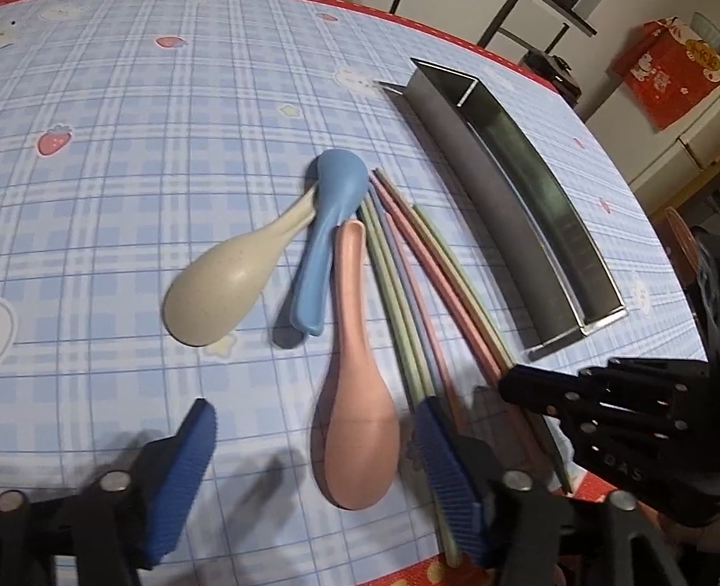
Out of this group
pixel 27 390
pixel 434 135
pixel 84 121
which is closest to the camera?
pixel 27 390

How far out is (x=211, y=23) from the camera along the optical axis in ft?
1.001

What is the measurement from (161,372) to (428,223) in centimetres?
18.9

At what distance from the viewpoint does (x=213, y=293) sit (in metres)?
0.163

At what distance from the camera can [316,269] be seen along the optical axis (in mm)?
200

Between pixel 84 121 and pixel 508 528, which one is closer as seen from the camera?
pixel 508 528

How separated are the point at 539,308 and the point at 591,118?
204.0 cm

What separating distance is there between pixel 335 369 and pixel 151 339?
3.53 inches

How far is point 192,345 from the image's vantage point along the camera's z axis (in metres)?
0.162

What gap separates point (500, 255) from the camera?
28.6 centimetres

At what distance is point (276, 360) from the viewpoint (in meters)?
0.176

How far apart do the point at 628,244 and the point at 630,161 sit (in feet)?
5.069

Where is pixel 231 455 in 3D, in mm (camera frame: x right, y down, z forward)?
(-54, 69, 147)

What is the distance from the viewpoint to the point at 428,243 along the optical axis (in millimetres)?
252

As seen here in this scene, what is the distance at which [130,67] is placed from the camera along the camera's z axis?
232 mm

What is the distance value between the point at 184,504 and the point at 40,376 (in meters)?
0.112

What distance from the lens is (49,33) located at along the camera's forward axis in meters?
0.219

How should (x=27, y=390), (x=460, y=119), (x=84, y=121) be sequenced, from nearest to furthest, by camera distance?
(x=27, y=390)
(x=84, y=121)
(x=460, y=119)

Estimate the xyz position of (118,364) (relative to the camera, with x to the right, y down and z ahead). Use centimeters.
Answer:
(-10.5, 3.1, 14.3)

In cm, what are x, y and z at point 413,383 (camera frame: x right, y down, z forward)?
(2.9, 4.7, 19.6)

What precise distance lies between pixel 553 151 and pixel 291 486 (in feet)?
1.692

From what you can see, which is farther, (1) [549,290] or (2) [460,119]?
(2) [460,119]
